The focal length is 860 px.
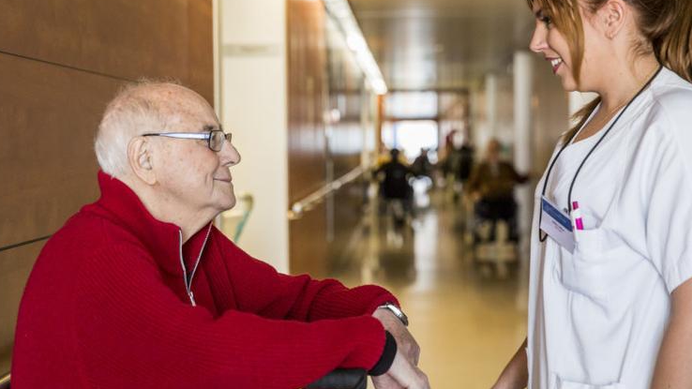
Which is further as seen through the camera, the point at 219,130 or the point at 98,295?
the point at 219,130

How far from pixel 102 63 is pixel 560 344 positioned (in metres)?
1.92

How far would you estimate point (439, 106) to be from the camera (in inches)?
1549

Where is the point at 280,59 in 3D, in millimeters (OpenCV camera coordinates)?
(-502, -1040, 6591)

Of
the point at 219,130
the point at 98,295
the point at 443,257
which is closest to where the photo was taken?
the point at 98,295

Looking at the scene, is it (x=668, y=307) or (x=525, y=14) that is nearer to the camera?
(x=668, y=307)

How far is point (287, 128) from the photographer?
22.1 feet

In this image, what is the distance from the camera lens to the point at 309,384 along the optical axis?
143cm

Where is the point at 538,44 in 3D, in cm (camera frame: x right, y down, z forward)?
(37, -29, 167)

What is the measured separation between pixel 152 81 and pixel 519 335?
512 cm

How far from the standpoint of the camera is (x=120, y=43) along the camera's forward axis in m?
3.07

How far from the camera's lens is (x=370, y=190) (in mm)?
22583

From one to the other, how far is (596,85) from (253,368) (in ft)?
2.74

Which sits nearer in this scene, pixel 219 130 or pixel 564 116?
pixel 219 130

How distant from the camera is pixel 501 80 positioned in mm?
21020

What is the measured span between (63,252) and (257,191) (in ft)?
17.2

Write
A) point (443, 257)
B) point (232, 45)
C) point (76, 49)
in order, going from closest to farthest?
point (76, 49) → point (232, 45) → point (443, 257)

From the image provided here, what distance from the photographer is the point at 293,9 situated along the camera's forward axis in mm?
7372

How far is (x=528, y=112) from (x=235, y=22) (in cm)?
974

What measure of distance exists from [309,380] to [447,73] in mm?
23431

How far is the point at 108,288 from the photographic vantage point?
4.47ft

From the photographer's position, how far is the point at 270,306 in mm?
1966

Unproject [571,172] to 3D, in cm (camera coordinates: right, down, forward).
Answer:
(43, -4, 162)
